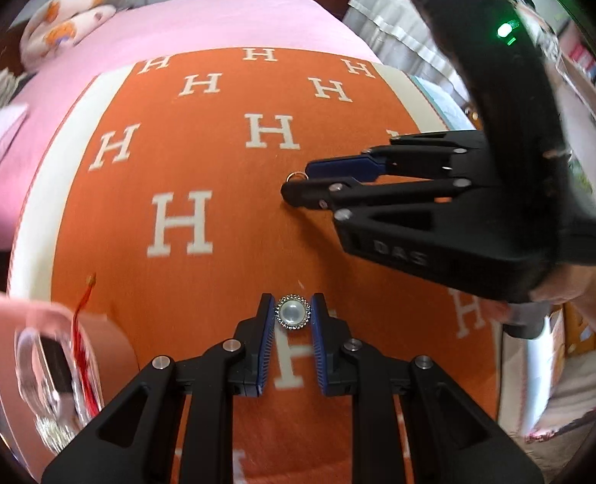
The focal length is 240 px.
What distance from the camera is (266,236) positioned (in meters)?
0.154

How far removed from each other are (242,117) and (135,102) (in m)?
0.135

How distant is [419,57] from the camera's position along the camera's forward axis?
0.880 meters

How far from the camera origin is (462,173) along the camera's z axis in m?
0.081

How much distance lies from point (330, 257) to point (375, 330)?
0.059 metres

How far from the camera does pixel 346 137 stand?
208mm

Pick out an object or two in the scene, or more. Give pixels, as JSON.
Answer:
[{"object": "ring", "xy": [297, 174]}]

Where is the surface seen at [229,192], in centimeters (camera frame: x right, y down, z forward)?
(-4.9, -3.5, 16.1)

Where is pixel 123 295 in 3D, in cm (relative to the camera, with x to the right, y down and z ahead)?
(-11.2, 3.5, 11.9)

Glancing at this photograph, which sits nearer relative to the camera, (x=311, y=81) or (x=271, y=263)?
(x=271, y=263)

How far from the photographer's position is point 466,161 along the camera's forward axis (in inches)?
3.39

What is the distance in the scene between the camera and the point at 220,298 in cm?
13.4

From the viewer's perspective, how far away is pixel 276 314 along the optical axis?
132 millimetres

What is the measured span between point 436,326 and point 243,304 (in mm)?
146

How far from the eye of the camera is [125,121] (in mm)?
168

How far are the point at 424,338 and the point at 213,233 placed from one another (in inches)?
6.68

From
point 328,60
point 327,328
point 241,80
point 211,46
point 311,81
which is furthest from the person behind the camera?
point 211,46

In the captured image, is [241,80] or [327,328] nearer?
[327,328]
